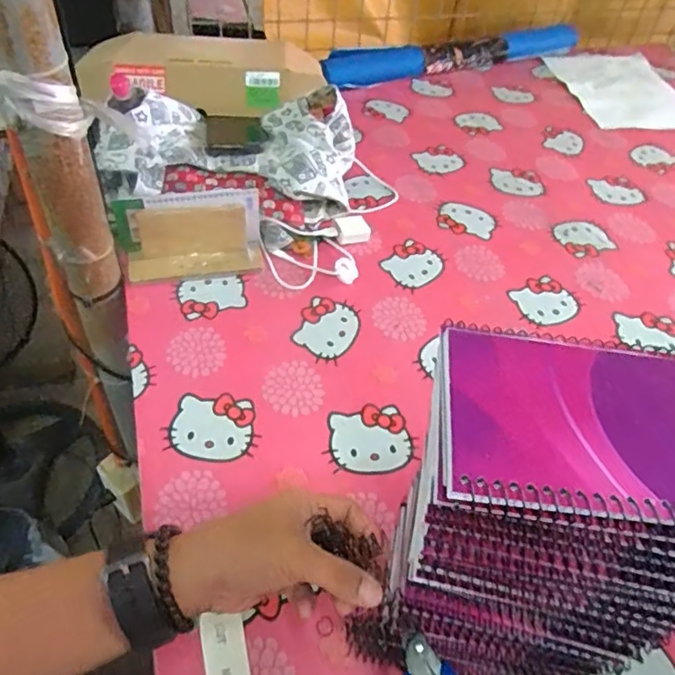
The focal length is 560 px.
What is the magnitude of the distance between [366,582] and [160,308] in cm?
41.2

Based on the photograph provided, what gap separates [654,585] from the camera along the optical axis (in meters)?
0.265

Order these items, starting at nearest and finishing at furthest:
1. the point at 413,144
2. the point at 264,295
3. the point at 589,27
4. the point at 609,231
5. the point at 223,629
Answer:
1. the point at 223,629
2. the point at 264,295
3. the point at 609,231
4. the point at 413,144
5. the point at 589,27

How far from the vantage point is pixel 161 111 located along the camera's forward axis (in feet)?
2.483

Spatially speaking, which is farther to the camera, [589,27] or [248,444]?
[589,27]

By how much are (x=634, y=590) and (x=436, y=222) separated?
577 mm

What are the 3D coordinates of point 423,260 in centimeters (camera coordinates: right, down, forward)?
(11.1, -10.1, 72.9)

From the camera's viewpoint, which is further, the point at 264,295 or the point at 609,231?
the point at 609,231

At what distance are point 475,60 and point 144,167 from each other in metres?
0.753

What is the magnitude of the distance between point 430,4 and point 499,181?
0.508 m

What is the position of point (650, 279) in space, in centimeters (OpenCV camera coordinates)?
(40.3, -7.6, 74.0)

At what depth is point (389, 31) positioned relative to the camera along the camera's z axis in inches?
43.83

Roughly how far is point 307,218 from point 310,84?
241mm

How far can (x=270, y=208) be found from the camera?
0.703 meters

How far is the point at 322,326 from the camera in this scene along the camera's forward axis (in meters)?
0.642

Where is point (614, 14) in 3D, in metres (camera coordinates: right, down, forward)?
(0.627, -0.737, 1.271)

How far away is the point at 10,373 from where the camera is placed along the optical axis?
155.7 centimetres

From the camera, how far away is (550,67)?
3.700 feet

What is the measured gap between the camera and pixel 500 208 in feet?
2.678

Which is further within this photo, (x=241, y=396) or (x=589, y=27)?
(x=589, y=27)

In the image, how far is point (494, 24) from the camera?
3.997 feet

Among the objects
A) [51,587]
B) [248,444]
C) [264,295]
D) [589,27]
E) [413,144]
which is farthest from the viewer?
[589,27]

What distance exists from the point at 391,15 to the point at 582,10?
474 millimetres
